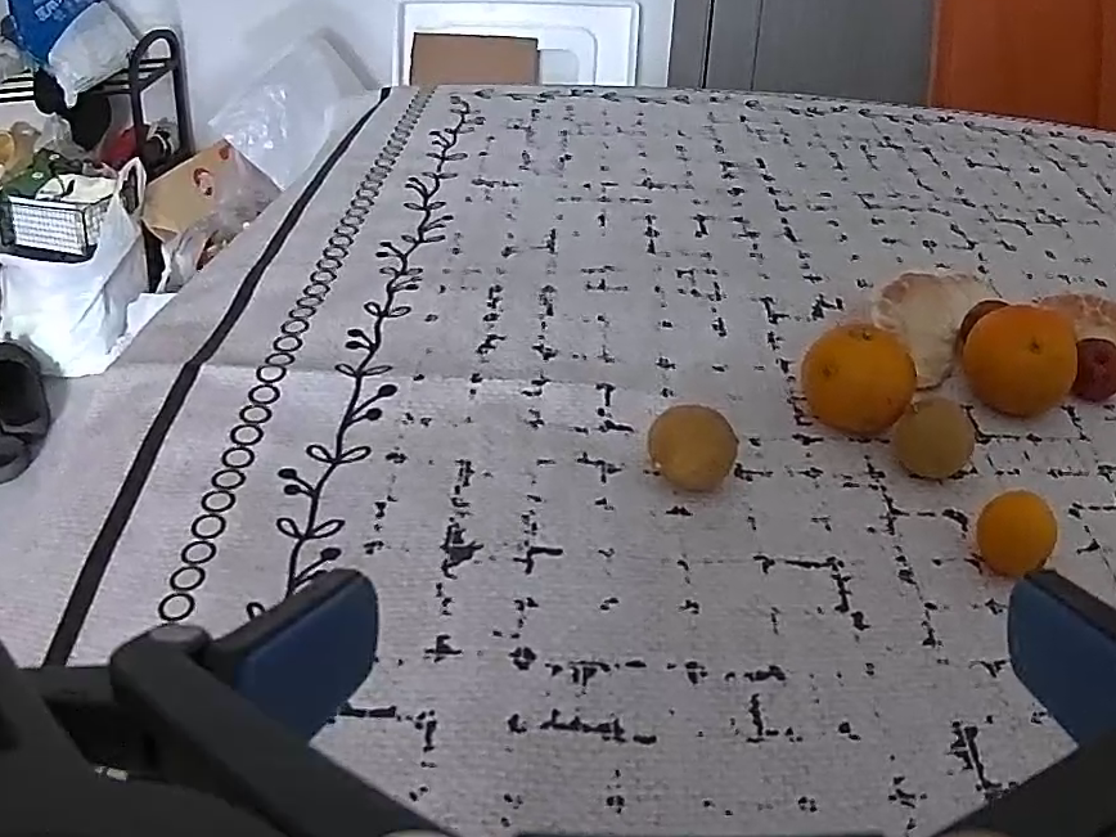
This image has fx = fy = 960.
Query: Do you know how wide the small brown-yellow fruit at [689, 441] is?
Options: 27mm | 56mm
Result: 27mm
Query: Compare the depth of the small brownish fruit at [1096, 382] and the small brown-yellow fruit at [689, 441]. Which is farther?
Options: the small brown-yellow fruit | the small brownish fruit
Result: the small brownish fruit
